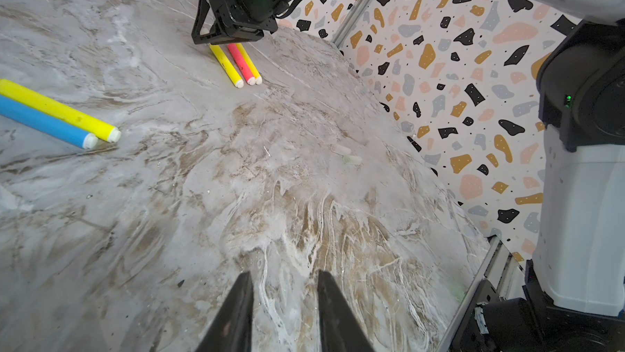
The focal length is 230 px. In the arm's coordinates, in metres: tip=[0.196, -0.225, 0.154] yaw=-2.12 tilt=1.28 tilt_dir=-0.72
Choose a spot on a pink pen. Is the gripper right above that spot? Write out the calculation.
Pink pen: at (234, 54)
Going straight down, the gripper lands at: (193, 344)
Offset right in the picture ≈ -0.038 m, after correcting for the viewing angle (in raw pixels, the point is right of the landing spot)
Offset up in the picture ≈ 0.385 m
Picture right, in the arm's axes = (cos(yaw), sin(yaw)) = (cos(-2.12), sin(-2.12)) = (-0.522, -0.853)
Picture up, in the arm's axes = (-sin(yaw), cos(yaw)) = (0.853, -0.522)
Move = offset right * picture right + offset up * picture up = -0.038 * (-0.522, -0.853) + 0.385 * (0.853, -0.522) = (0.348, -0.169) m
New position = tip + move = (0.196, -0.225) + (0.348, -0.169) = (0.544, -0.394) m
Distance to move = sqrt(0.348^2 + (-0.169)^2) = 0.387 m
Lined up (within 0.02 m)? 0.387 >= 0.02, so no
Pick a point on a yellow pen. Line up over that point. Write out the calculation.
Yellow pen: at (21, 94)
Going straight down, the gripper lands at: (193, 344)
Offset right in the picture ≈ -0.200 m
Offset up in the picture ≈ 0.158 m
Picture right, in the arm's axes = (cos(yaw), sin(yaw)) = (cos(-2.12), sin(-2.12)) = (-0.522, -0.853)
Picture up, in the arm's axes = (-sin(yaw), cos(yaw)) = (0.853, -0.522)
Move = offset right * picture right + offset up * picture up = -0.200 * (-0.522, -0.853) + 0.158 * (0.853, -0.522) = (0.239, 0.088) m
New position = tip + move = (0.196, -0.225) + (0.239, 0.088) = (0.435, -0.137) m
Distance to move = sqrt(0.239^2 + 0.088^2) = 0.255 m
Lined up to begin with (within 0.02 m)? 0.255 >= 0.02, so no
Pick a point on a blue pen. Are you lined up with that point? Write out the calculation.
Blue pen: at (42, 119)
Going straight down, the gripper lands at: (193, 344)
Offset right in the picture ≈ -0.174 m
Offset up in the picture ≈ 0.140 m
Picture right, in the arm's axes = (cos(yaw), sin(yaw)) = (cos(-2.12), sin(-2.12)) = (-0.522, -0.853)
Picture up, in the arm's axes = (-sin(yaw), cos(yaw)) = (0.853, -0.522)
Move = offset right * picture right + offset up * picture up = -0.174 * (-0.522, -0.853) + 0.140 * (0.853, -0.522) = (0.210, 0.075) m
New position = tip + move = (0.196, -0.225) + (0.210, 0.075) = (0.406, -0.150) m
Distance to move = sqrt(0.210^2 + 0.075^2) = 0.223 m
Lined up (within 0.02 m)? 0.223 >= 0.02, so no
